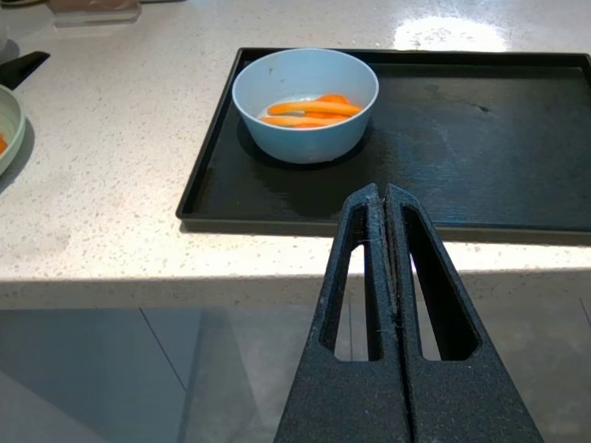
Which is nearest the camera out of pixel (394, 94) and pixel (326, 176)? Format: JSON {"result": "pixel (326, 176)"}
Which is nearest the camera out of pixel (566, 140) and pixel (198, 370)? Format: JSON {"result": "pixel (566, 140)"}
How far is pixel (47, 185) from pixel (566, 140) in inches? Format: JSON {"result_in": 17.5}
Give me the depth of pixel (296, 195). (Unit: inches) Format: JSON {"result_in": 16.1}
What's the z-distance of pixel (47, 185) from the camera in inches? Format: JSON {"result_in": 17.5}
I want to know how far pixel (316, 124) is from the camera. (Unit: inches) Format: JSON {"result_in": 17.5}
